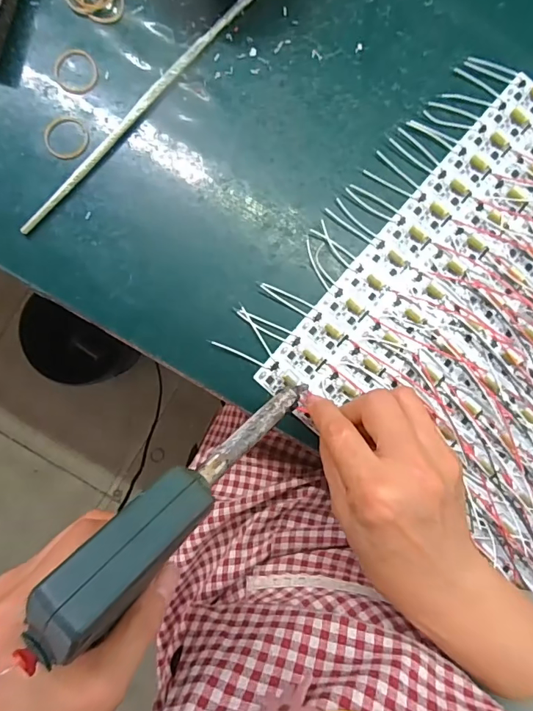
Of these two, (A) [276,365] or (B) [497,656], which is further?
(A) [276,365]

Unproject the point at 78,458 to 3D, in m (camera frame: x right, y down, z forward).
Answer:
(-0.434, 0.235, 1.027)

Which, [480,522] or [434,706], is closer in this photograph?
[434,706]

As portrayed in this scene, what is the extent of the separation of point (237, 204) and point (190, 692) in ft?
0.94

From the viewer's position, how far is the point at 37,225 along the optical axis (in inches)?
11.87

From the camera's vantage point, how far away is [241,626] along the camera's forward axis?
271 millimetres

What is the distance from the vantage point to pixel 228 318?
30.7 centimetres

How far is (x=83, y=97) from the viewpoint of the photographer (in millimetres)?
304

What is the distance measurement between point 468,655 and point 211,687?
0.441 feet

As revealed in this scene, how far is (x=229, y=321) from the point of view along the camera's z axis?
307mm

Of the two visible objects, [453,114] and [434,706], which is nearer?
[434,706]

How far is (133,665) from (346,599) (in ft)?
0.53

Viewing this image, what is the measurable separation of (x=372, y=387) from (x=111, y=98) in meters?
0.27

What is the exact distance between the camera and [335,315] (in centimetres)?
31.0

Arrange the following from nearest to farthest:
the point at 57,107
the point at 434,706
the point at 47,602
the point at 47,602, the point at 434,706, the point at 57,107

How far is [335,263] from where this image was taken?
0.31 meters

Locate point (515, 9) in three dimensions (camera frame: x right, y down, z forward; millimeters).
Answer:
(178, -248, 322)

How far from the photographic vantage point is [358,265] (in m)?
0.31

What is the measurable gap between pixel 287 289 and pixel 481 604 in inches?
8.47

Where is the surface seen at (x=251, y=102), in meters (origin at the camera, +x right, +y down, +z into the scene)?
(-0.011, -0.177, 0.313)

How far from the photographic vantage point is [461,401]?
12.22 inches

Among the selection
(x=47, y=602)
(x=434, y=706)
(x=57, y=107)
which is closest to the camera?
(x=47, y=602)

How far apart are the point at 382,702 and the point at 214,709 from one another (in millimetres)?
81
